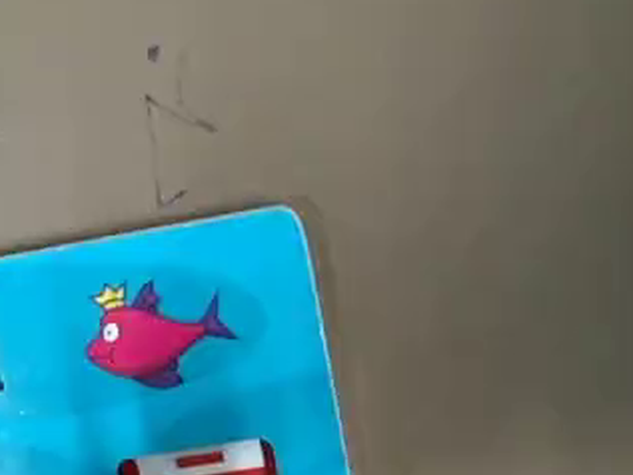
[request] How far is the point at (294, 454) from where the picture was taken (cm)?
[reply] 16.2
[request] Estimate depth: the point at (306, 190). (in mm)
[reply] 157
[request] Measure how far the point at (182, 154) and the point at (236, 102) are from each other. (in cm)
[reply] 1.5
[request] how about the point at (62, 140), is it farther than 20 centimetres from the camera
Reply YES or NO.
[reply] NO.
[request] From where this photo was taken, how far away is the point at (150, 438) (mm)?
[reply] 161
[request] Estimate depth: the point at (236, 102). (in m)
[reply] 0.154
